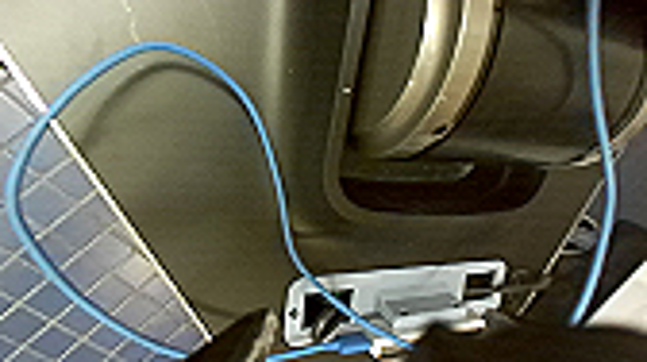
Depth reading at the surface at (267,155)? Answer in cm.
Maybe 21.0 centimetres.
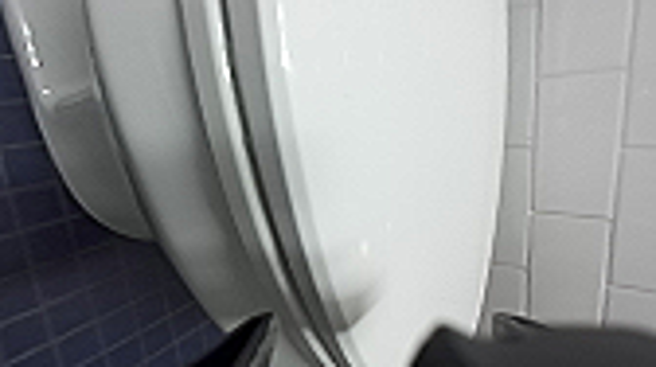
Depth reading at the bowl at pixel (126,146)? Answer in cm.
Maybe 16.2 centimetres.
